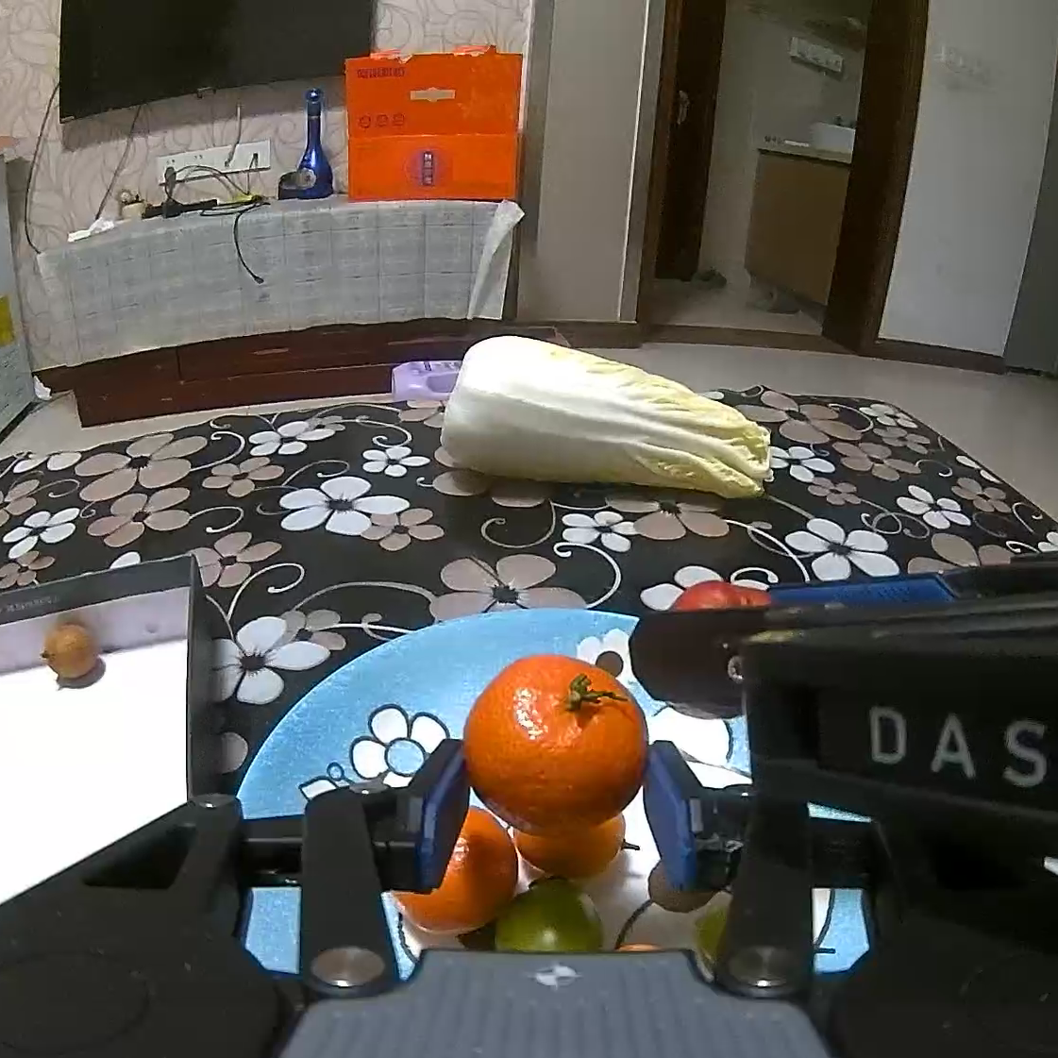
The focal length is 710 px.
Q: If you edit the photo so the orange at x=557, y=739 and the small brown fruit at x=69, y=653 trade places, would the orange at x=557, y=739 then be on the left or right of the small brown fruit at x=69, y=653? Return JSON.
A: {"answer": "left"}
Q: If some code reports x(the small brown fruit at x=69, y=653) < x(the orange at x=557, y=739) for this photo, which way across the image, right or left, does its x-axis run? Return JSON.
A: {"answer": "right"}
